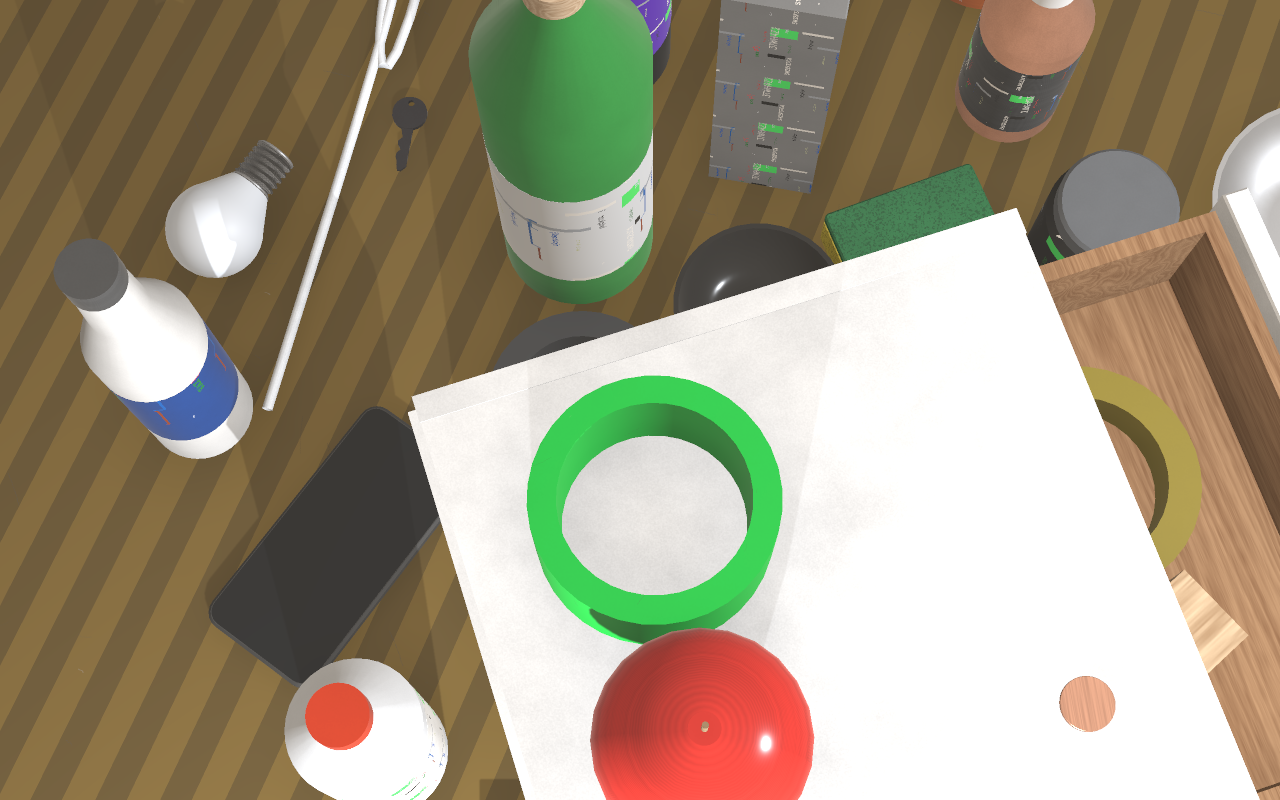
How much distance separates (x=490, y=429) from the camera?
0.780 meters

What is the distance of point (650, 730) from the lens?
0.671m

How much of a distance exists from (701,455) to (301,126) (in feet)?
1.538

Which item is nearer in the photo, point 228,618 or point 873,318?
point 873,318

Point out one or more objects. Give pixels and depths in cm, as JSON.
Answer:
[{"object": "bulb", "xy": [225, 215], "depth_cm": 106.5}, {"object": "bottle", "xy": [155, 353], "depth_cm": 93.1}]

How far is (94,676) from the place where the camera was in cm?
104.4

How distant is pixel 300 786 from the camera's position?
1.026 metres

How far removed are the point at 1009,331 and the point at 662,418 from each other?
0.510 ft

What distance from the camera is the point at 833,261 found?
43.35 inches

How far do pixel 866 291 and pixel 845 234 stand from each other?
289 mm

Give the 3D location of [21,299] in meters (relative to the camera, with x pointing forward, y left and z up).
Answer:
(1.107, 0.365, 0.059)

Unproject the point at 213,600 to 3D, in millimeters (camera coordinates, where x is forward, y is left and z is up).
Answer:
(1048, 238, -112)

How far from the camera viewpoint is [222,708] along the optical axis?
103.8cm

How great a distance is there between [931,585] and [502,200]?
359 mm

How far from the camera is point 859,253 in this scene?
1.076 metres

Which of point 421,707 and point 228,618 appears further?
point 228,618

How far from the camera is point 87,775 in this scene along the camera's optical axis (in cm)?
102.8

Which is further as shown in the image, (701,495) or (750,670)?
(701,495)
